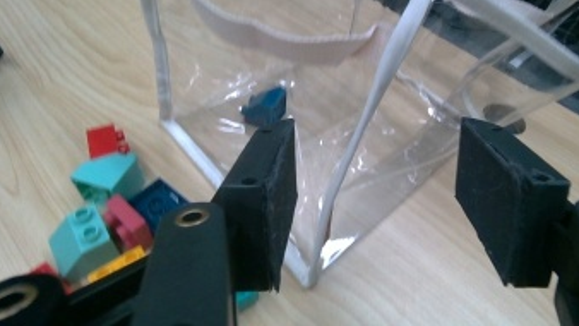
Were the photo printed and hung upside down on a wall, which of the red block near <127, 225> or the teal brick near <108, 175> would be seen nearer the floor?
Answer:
the teal brick
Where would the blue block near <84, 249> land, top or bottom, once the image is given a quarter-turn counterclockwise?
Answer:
bottom
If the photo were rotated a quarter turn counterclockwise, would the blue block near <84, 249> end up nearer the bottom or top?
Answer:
bottom
